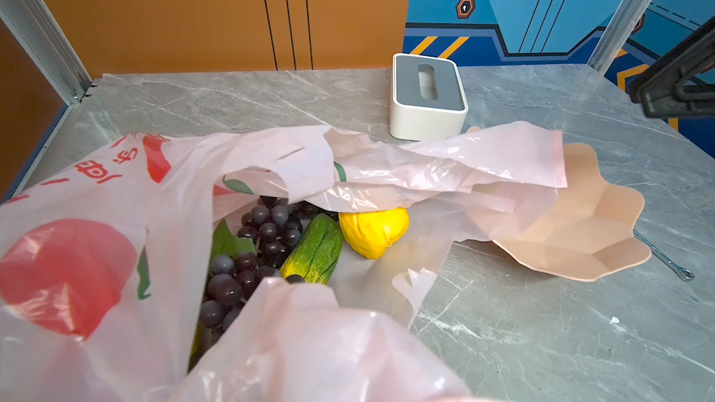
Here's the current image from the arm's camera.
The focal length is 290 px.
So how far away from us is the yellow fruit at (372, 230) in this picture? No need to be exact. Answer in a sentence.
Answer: In this image, the depth of the yellow fruit at (372, 230) is roughly 28 cm.
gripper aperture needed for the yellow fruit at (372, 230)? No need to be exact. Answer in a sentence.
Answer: The physical width of the yellow fruit at (372, 230) comes out to 6 cm.
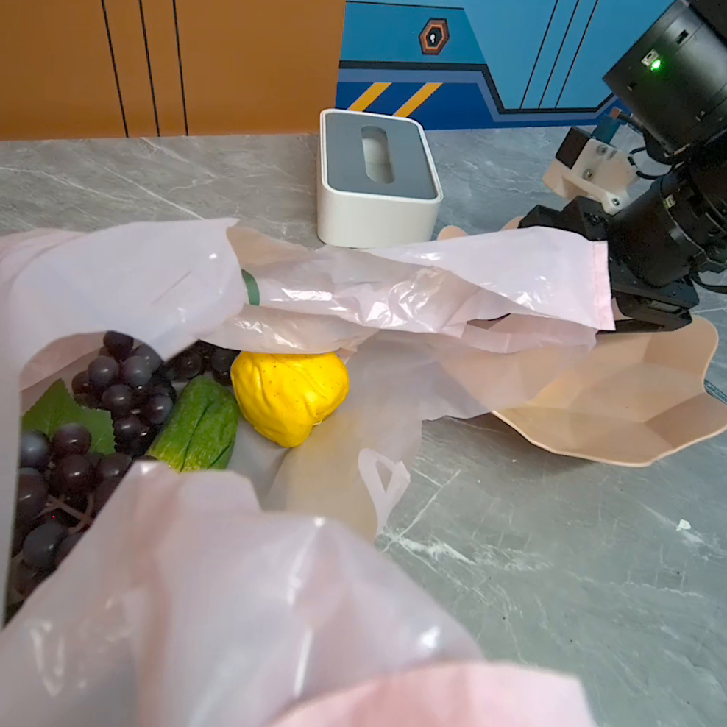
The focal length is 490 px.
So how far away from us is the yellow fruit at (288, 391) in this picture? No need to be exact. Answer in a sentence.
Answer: In this image, the depth of the yellow fruit at (288, 391) is roughly 30 cm.
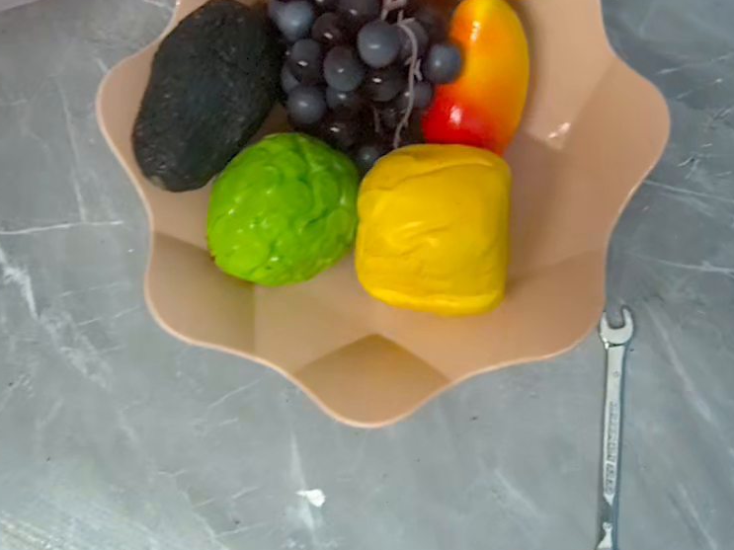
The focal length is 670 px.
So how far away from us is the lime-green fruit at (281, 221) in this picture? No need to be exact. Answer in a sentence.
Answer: In this image, the depth of the lime-green fruit at (281, 221) is roughly 28 cm.
